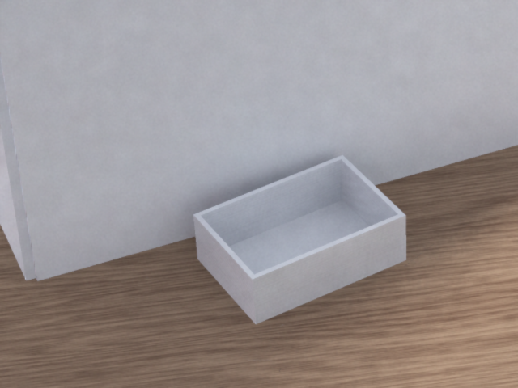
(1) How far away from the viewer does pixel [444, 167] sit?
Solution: approximately 1.41 m
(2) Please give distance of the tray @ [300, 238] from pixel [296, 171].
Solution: approximately 0.05 m
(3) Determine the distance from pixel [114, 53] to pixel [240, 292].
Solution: approximately 0.17 m
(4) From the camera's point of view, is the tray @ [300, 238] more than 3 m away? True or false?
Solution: false
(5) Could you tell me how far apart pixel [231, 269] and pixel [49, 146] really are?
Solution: approximately 0.14 m
